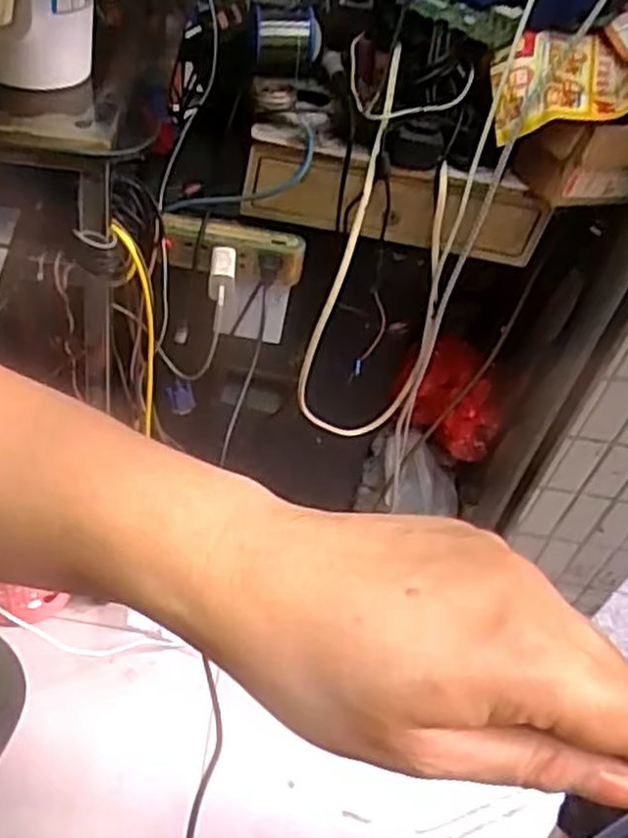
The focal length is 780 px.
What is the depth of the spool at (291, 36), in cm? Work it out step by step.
Edges: (253, 39), (322, 39)
Real span ≈ 7.9 cm
Span in pixels = 322 - 253 = 69 px
Distance from the camera = focal length * real span / span in pixels = 780 * 7.9 / 69 = 89.3 cm
